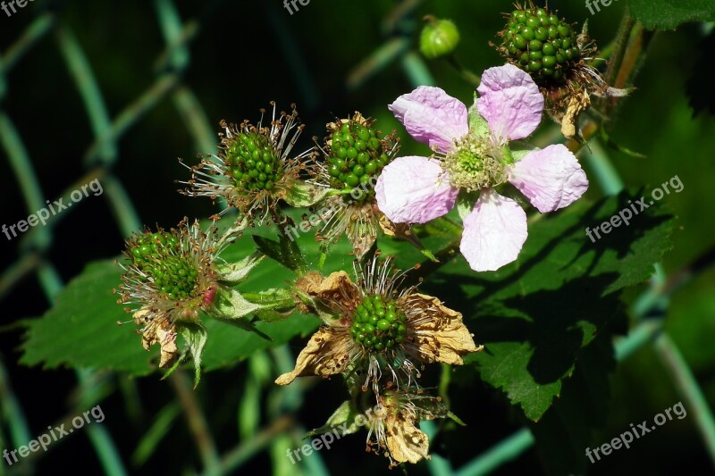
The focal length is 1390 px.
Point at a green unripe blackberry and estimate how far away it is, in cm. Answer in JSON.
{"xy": [356, 157], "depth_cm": 19.2}
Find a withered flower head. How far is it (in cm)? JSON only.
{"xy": [378, 329], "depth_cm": 19.1}
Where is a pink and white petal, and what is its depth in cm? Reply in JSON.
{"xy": [414, 190], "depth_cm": 18.9}
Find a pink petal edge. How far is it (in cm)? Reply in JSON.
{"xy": [550, 178], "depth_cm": 18.5}
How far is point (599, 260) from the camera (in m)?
0.214
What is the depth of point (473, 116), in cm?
19.7
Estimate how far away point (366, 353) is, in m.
0.192
